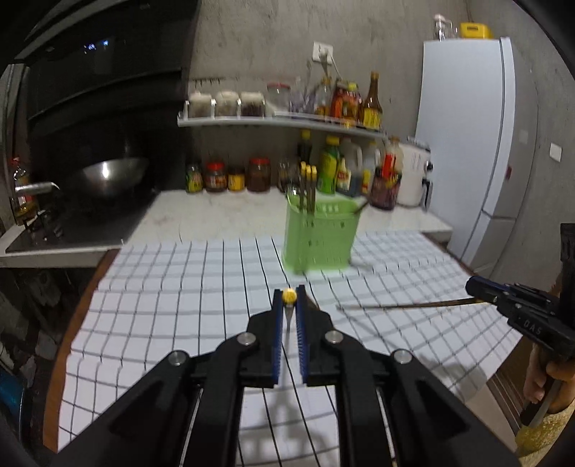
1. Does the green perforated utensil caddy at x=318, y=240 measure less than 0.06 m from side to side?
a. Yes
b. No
b. No
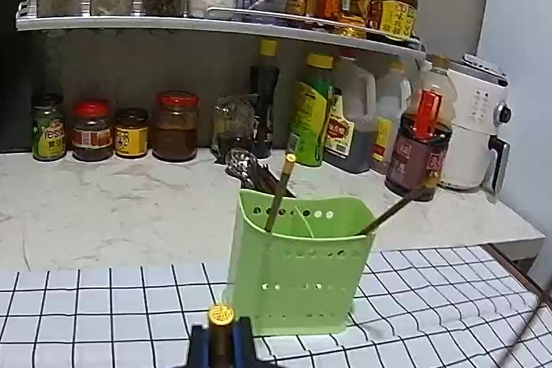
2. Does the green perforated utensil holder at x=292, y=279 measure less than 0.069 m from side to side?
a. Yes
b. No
b. No
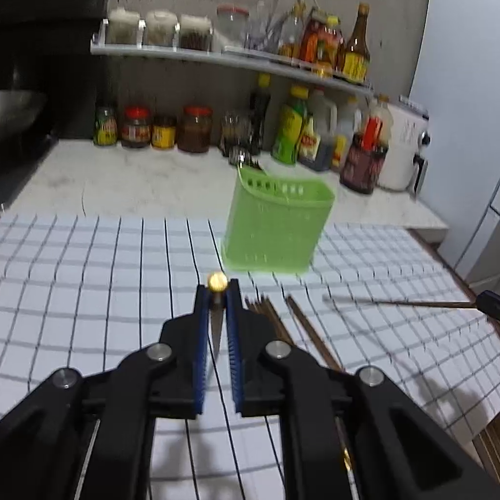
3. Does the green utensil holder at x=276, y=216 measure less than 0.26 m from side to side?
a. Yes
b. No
a. Yes
